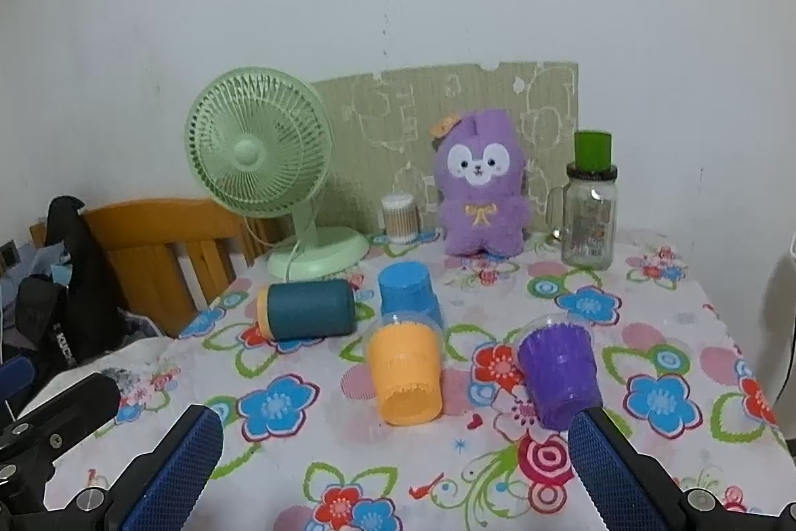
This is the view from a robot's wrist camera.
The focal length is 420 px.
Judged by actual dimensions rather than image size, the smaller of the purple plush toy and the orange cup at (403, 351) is the orange cup.
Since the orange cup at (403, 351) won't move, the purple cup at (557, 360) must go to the left in the image to meet it.
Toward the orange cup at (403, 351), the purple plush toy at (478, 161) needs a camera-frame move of 113mm left, 236mm down and 225mm back.
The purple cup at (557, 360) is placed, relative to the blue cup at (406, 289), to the right in this shot.
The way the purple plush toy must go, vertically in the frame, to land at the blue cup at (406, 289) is down.
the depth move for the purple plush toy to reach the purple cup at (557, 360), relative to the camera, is closer
